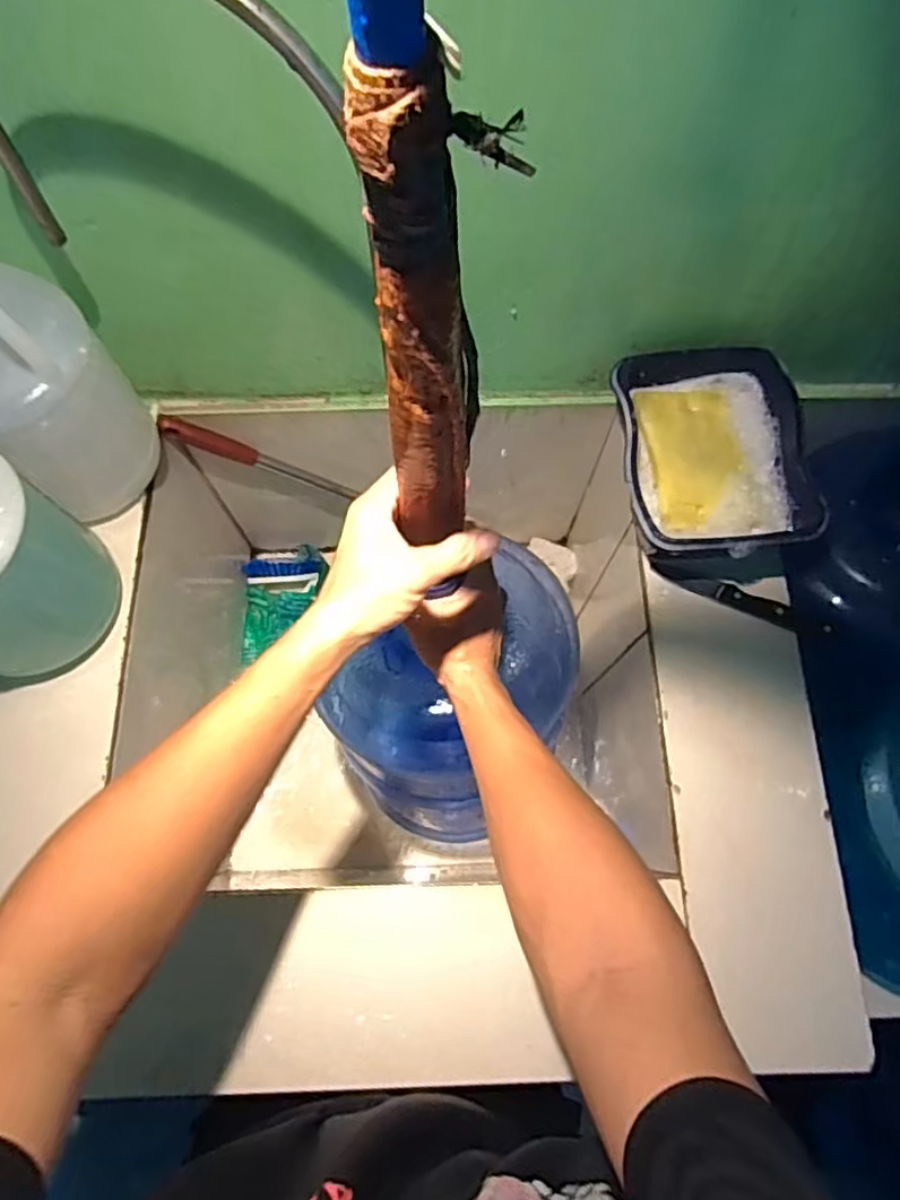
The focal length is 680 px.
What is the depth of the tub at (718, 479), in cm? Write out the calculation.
Edge pixels: (715, 348), (715, 581)
True size ≈ 22.1 cm
Size in pixels = 581 − 348 = 233 px
Depth = focal length × true size ÷ size in pixels = 680 × 22.1 ÷ 233 = 64.5 cm
